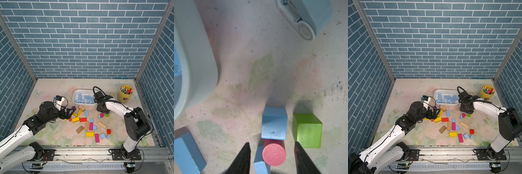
Input: So which is further, the green cube @ x=307, y=131 or point x=317, y=162? Answer in a sentence.
Output: Of the green cube @ x=307, y=131 and point x=317, y=162, the one farther from the camera is point x=317, y=162.
Input: What's the depth of point x=324, y=114 in this frame? Tell me briefly.
Output: The z-distance from the camera to point x=324, y=114 is 0.132 metres.
Input: Give me the range from the camera to the red cylinder @ x=274, y=154. Answer in a sentence.
Output: The z-distance from the camera to the red cylinder @ x=274, y=154 is 0.118 metres.
Input: Estimate how far from the lens point x=251, y=19 is. Answer in a sentence.
Output: From where the picture was taken, point x=251, y=19 is about 0.132 metres away.
Input: Need depth of point x=299, y=105 from the camera. Tell me briefly.
Output: The scene depth at point x=299, y=105 is 0.136 metres.
Input: depth from camera for point x=309, y=138
Tell me briefly.
Output: The distance from the camera to point x=309, y=138 is 0.110 metres.
